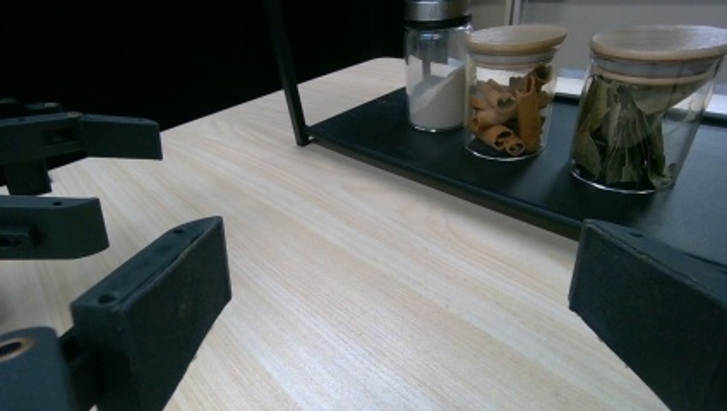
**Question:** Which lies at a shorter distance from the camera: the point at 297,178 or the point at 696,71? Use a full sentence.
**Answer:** Of the two, the point at 297,178 and the point at 696,71, the one nearest the camera is the point at 696,71.

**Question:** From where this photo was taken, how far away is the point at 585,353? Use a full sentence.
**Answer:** The distance from the camera to the point at 585,353 is 156 mm.

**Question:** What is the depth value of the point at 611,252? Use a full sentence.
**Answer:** The point at 611,252 has a depth from the camera of 83 mm.

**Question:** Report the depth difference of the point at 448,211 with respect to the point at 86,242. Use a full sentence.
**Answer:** Subtracting the depth of the point at 86,242 from that of the point at 448,211 gives 116 mm.

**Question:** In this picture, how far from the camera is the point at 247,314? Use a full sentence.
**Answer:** The point at 247,314 has a depth from the camera of 196 mm.

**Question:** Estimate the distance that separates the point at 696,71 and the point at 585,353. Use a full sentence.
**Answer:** The straight-line distance between the point at 696,71 and the point at 585,353 is 154 mm.

